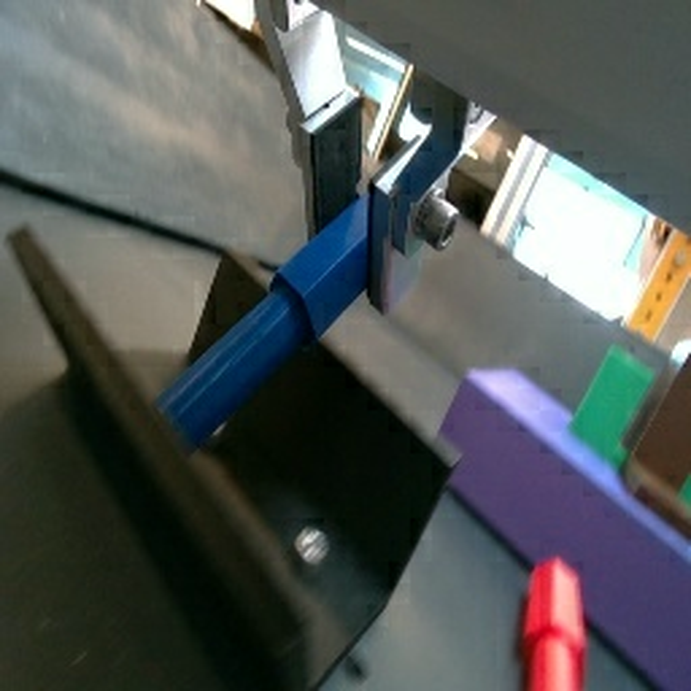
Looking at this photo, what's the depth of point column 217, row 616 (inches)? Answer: 4
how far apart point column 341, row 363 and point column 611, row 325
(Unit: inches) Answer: 18
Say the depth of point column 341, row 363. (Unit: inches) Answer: 6
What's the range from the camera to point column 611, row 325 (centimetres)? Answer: 49
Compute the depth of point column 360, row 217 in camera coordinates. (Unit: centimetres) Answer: 14
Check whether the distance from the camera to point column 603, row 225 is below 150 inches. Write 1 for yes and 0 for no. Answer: 1
